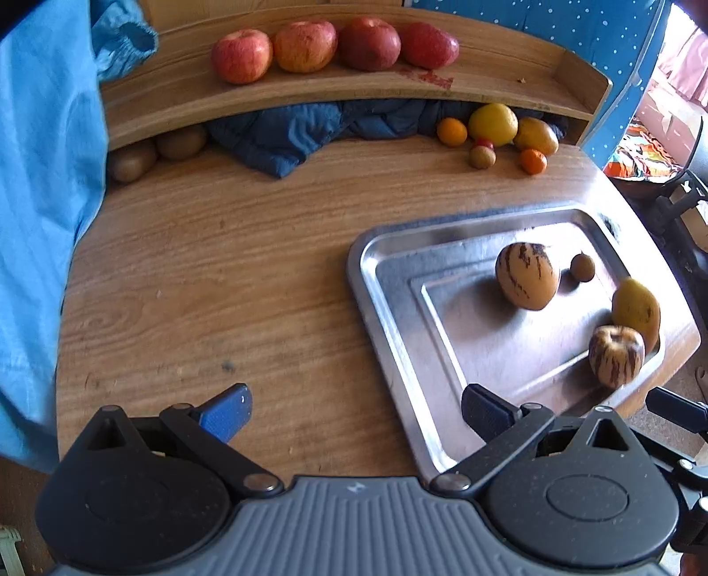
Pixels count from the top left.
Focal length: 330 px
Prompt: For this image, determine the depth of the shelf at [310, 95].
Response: 26.5 cm from the camera.

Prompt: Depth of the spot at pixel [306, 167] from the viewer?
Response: 30.2 cm, roughly.

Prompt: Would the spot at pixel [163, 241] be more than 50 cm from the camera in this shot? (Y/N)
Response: N.

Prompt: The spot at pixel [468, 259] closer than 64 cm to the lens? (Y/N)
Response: Y.

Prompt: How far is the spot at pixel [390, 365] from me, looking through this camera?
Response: Roughly 20.4 cm from the viewpoint.

